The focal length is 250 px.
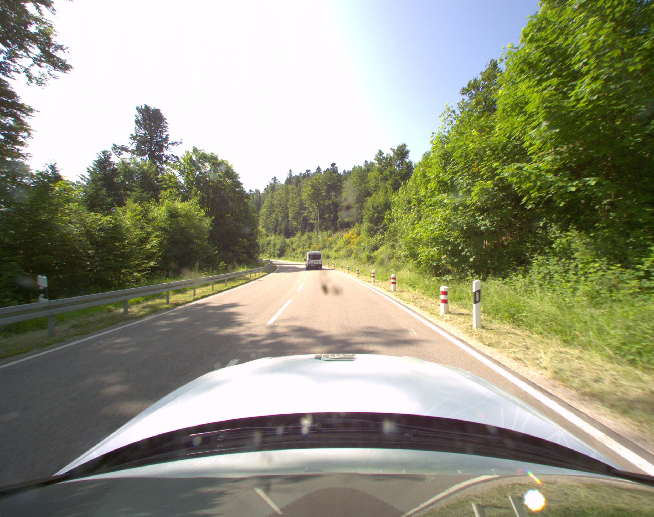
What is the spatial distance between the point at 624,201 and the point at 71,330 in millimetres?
12940

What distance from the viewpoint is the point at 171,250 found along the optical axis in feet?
65.9

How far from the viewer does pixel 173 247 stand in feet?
65.0

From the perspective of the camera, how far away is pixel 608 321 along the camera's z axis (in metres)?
4.29

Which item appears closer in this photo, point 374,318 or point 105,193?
point 374,318

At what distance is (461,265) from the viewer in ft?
31.4

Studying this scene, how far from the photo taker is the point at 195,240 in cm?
2177

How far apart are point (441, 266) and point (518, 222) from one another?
3457 mm

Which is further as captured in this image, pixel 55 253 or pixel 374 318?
pixel 55 253

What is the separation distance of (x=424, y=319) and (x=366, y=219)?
36.3 metres

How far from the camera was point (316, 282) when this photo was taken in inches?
648

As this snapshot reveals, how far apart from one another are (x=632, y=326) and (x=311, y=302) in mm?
7347

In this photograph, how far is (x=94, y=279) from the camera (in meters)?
12.1

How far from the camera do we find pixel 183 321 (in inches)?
260

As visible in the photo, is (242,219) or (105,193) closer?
(105,193)

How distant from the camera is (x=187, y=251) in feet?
68.3

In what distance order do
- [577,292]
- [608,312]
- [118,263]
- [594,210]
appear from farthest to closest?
1. [118,263]
2. [594,210]
3. [577,292]
4. [608,312]

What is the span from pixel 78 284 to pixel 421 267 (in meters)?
16.1

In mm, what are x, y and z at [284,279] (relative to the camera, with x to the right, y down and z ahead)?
(-3184, 1585, 19587)

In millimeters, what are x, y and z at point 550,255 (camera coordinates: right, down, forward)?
(6129, -82, 6848)

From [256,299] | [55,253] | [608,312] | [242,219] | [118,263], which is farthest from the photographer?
[242,219]

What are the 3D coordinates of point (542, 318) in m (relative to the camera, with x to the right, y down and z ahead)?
(4.73, 1.30, 5.48)

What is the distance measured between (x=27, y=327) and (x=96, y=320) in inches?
57.3
